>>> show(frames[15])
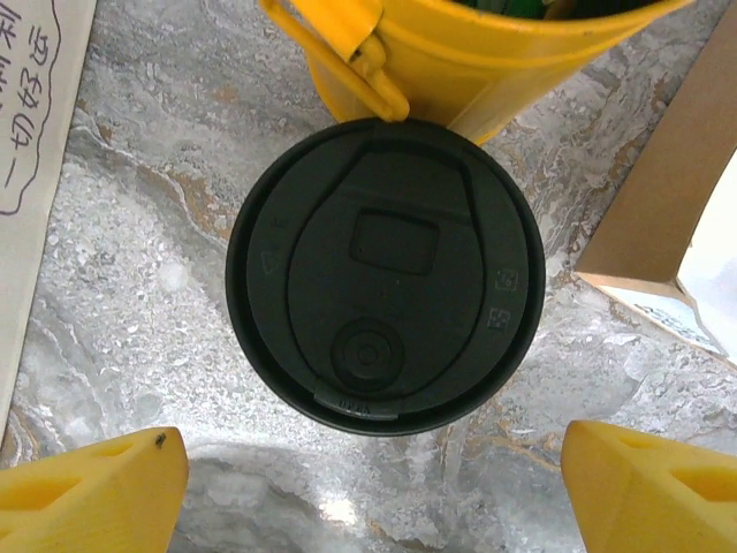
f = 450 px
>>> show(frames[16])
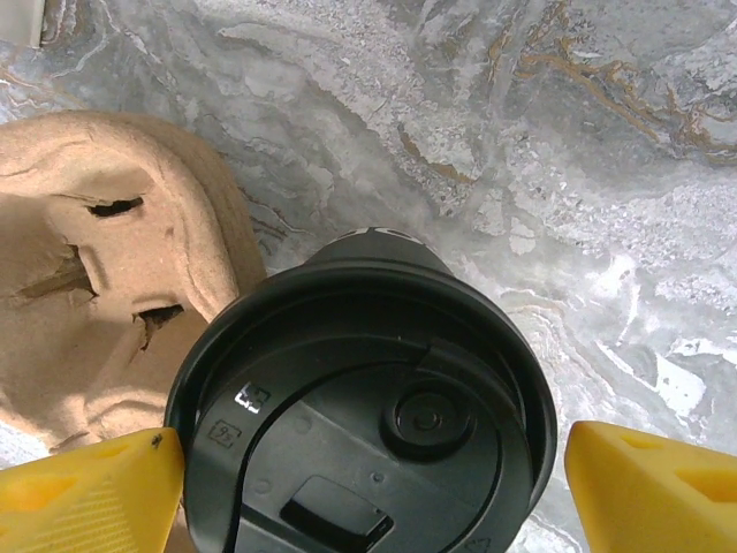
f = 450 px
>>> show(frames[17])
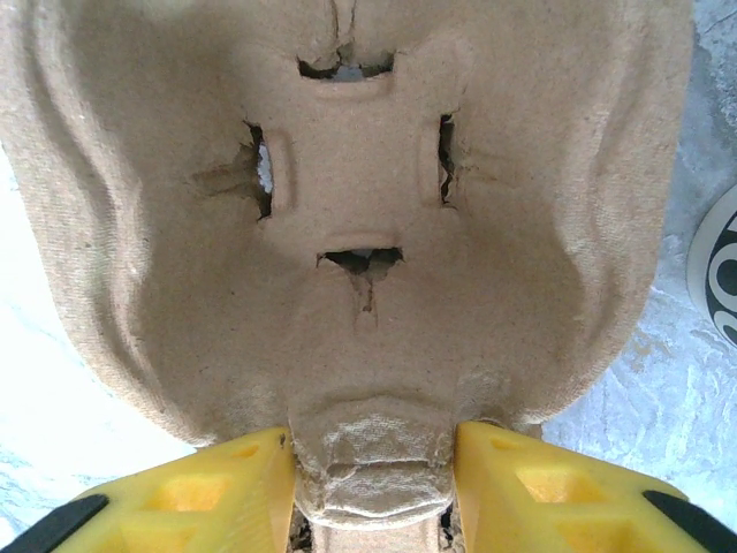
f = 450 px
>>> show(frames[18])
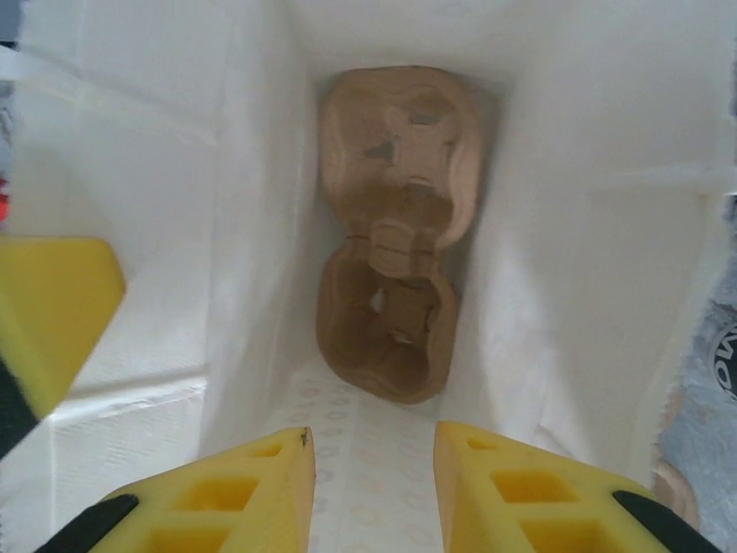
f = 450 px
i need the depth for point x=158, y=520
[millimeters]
59 mm.
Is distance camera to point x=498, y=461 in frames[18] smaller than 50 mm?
No.
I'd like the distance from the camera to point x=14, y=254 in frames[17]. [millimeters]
145 mm.
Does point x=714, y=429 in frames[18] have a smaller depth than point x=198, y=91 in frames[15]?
No.
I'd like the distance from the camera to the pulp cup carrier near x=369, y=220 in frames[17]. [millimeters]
114 mm.
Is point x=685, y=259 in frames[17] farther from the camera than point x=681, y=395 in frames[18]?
No.
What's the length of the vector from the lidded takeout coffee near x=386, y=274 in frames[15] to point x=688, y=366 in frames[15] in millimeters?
167 mm.
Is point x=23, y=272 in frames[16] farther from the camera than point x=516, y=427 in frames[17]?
Yes.
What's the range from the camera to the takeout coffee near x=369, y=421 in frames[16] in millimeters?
85 mm.
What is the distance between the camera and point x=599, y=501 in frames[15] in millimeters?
81 mm.
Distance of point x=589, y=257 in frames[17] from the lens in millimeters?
79 mm.
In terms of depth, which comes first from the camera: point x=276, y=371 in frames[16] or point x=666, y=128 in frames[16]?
Point x=276, y=371 in frames[16].
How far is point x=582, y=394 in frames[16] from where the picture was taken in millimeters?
221 mm.
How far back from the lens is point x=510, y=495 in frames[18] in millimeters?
72 mm.
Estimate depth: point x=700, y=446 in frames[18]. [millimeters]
337 mm.
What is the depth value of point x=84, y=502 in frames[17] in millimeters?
62 mm.
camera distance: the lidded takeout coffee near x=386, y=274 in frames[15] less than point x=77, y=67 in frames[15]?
Yes.
